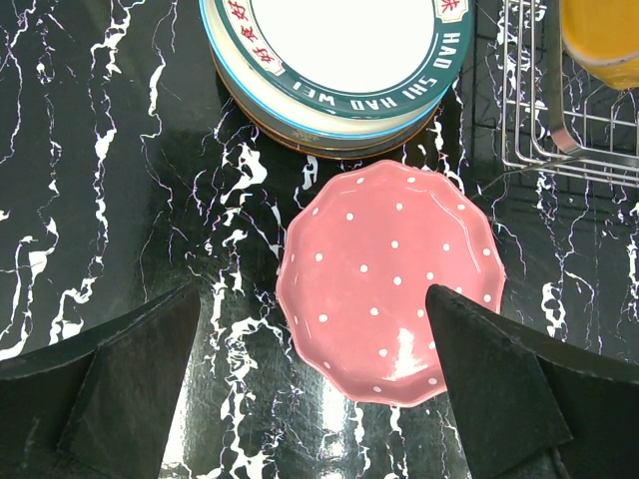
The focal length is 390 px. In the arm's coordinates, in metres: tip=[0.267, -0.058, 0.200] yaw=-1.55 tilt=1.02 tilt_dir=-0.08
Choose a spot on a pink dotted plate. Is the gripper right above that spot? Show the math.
Pink dotted plate: pixel (391, 280)
Where the gripper would land: (285, 297)
Gap right in the image: about 0.090 m
Gap up in the image: about 0.015 m
Image right, in the arm's axes = (cos(yaw), sin(yaw)) = (cos(-1.55), sin(-1.55)) = (0.021, -1.000)
Image up, in the arm's axes = (-sin(yaw), cos(yaw)) = (1.000, 0.021)
Move = gap right * image right + gap up * image up = 0.090 * (0.021, -1.000) + 0.015 * (1.000, 0.021) = (0.017, -0.090) m
New position = tip + move = (0.267, -0.058) + (0.017, -0.090) = (0.284, -0.148) m
Distance to move = sqrt(0.017^2 + (-0.090)^2) = 0.092 m
Lined up (within 0.02 m)? 0.092 >= 0.02, so no
